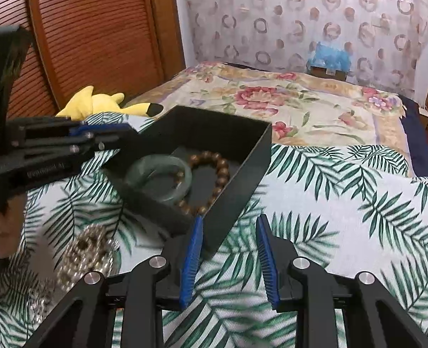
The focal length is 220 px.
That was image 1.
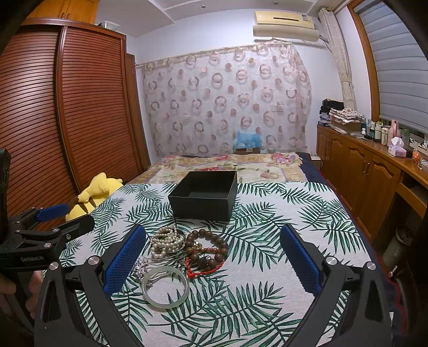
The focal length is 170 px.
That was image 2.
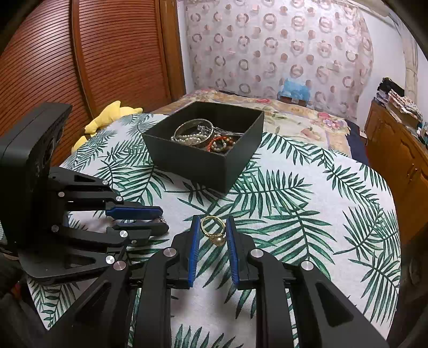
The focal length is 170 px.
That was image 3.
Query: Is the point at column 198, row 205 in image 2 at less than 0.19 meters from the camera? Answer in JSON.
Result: {"estimate": false}
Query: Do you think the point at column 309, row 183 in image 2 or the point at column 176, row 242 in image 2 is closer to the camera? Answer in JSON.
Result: {"estimate": "point at column 176, row 242 in image 2"}
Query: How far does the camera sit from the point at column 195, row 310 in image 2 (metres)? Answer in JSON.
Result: {"estimate_m": 0.168}
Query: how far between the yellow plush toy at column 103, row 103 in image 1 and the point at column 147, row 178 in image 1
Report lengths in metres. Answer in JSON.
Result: {"estimate_m": 0.602}
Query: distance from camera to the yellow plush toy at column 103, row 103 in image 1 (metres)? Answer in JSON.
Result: {"estimate_m": 0.691}
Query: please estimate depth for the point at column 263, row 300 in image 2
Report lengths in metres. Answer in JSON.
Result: {"estimate_m": 0.169}
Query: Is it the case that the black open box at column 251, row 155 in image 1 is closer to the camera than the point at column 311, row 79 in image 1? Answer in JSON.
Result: {"estimate": true}
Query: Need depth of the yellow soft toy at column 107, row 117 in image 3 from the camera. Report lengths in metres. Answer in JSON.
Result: {"estimate_m": 0.598}
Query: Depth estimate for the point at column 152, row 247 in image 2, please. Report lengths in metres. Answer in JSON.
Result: {"estimate_m": 0.259}
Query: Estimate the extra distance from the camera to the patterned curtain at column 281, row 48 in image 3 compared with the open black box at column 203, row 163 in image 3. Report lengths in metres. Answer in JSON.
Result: {"estimate_m": 1.114}
